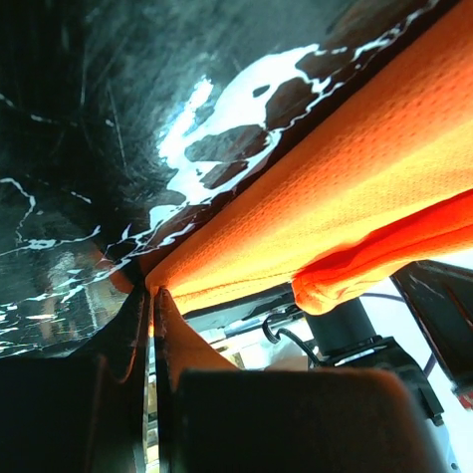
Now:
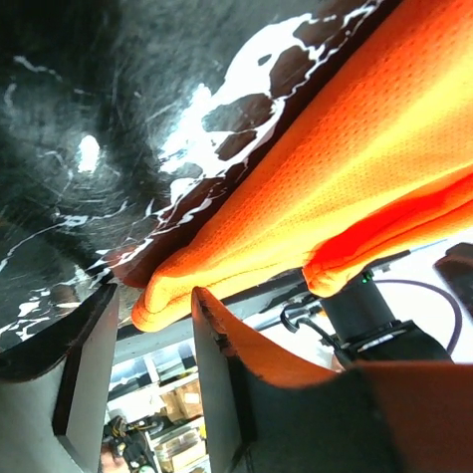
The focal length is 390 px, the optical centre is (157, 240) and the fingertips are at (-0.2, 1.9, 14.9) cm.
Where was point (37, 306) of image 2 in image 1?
[3, 318]
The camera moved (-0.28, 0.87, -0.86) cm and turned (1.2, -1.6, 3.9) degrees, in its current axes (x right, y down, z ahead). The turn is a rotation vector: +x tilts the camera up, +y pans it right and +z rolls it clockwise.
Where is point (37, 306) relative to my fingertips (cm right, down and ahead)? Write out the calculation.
Same point in image 1: (3, 318)
Lens distortion: small
Without the rotation = (3, 318) rotated by (-1.2, 1.6, -3.9) degrees = (21, 336)
Parallax in y = 336 - 306 = 30 px
Pixels from centre = 336 - 240 = 96 px
Depth = (focal length · move down - pixels from centre · move ahead) / parallax = (390 · 0.87 - 96 · (-0.86)) / 30 = (339.3 - (-82.56)) / 30 = 421.86 / 30 = 14.1 cm
Right of the camera = (x - centre x) · depth / focal length = (37 - 157) · 14.1 / 390 = -4.3 cm
Down from the camera = (y - centre y) · depth / focal length = (306 - 240) · 14.1 / 390 = 2.4 cm
Offset = (right, down, depth) - fingertips = (-4.3, 2.4, 14.1) - (-0.2, 1.9, 14.9) = (-4.1, 0.5, -0.8) cm
Is that point where the fingertips would close? maybe
